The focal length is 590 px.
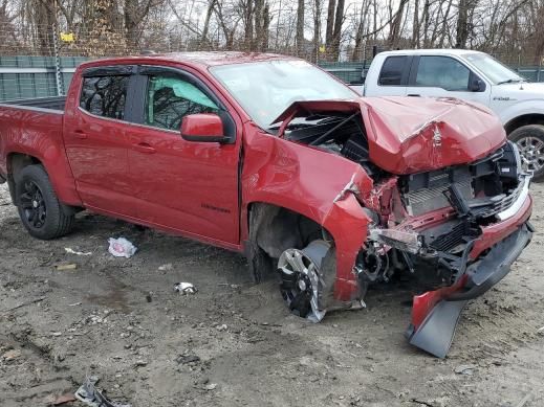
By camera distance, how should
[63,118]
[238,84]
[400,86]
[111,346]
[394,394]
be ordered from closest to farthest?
[394,394]
[111,346]
[238,84]
[63,118]
[400,86]

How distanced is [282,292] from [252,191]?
2.41 ft

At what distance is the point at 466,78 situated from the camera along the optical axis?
8889 mm

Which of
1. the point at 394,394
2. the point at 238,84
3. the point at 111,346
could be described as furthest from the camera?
the point at 238,84

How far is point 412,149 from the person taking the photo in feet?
12.0

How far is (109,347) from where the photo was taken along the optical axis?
3829 millimetres

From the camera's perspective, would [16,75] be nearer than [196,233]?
No

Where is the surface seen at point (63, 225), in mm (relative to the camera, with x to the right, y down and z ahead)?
(-2166, 228, 6142)

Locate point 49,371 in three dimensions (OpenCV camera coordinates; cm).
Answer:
(-132, 101, 355)

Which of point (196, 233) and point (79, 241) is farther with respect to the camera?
point (79, 241)

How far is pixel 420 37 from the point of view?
27761mm

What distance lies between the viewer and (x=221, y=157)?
169 inches

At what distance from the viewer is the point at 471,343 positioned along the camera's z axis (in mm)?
3617

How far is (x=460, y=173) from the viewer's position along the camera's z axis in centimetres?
412

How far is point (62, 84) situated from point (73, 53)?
1.35m

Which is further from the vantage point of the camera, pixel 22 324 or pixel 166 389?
pixel 22 324

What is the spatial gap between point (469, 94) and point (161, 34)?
946cm

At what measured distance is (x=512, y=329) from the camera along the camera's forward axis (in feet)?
12.5

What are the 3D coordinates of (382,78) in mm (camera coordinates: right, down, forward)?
(1824, -2067, 9642)

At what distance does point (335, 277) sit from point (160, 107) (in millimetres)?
2155

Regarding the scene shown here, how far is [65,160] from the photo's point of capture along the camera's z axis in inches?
224

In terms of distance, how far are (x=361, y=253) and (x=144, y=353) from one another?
1504mm

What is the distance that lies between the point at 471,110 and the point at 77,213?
446cm
